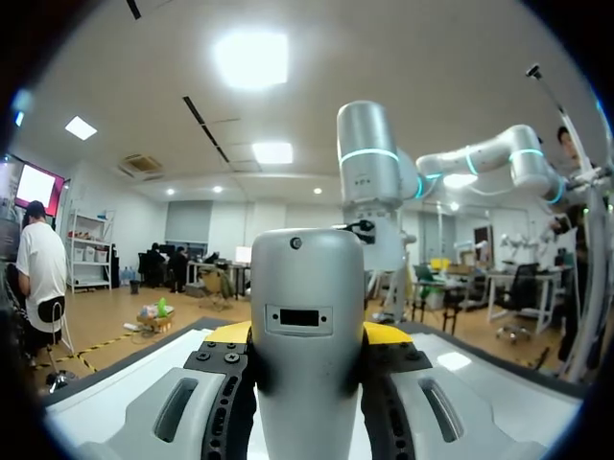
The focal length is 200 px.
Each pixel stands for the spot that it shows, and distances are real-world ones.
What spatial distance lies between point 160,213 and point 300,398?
21.460 feet

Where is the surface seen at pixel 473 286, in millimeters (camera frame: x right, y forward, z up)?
(3467, 3259, -1049)

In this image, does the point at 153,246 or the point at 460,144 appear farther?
the point at 153,246

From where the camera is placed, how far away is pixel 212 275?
10.358 ft

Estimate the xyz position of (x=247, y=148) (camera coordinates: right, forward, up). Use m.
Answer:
(-0.998, 2.850, 1.396)

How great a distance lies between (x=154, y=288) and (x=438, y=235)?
23.055 feet

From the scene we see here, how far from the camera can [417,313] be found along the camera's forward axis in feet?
9.096

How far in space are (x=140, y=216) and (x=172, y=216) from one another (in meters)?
1.029

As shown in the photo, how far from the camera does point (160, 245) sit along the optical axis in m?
4.425

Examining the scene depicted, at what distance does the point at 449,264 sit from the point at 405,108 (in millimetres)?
3462

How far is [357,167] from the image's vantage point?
27.9 cm

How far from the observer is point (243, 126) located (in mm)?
2281

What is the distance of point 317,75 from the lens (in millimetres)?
1487

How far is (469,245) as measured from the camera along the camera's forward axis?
11.774ft

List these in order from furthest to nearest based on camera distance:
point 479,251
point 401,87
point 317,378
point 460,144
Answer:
point 479,251
point 460,144
point 401,87
point 317,378

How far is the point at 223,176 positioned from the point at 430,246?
4.979 m

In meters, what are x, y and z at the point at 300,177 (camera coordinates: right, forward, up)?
(-0.218, 3.853, 1.164)

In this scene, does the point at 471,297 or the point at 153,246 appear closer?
the point at 471,297

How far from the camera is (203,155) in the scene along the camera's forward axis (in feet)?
9.594

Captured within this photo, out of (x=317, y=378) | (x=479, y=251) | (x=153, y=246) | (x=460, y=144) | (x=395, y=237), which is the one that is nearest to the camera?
(x=317, y=378)

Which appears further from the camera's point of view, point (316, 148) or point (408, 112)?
point (316, 148)

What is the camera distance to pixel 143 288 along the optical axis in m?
3.420

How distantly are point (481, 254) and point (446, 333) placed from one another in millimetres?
5058
